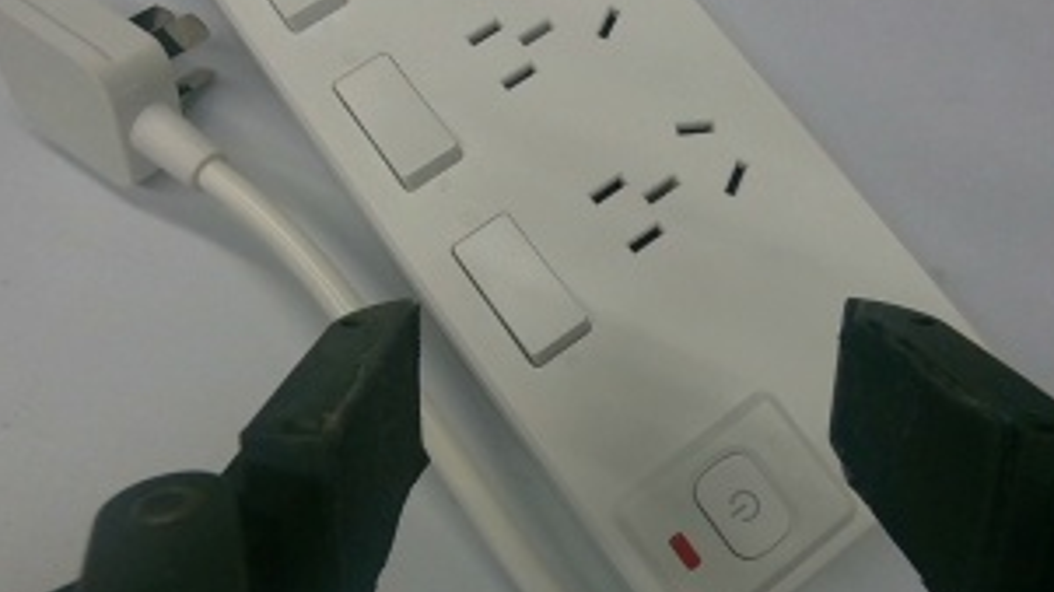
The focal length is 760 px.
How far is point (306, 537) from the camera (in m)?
0.07
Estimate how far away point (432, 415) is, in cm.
15.1
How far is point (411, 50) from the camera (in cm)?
16.1
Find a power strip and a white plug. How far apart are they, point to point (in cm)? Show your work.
Power strip: pixel (635, 236), depth ≈ 15.3 cm
White plug: pixel (82, 61), depth ≈ 14.5 cm
Difference in the image plane ≈ 11.2 cm
Depth difference = 15.3 − 14.5 = 0.8 cm
Straight-line distance = √(difference in the image plane² + depth difference²) = √(11.2² + 0.8²) = 11.2 cm
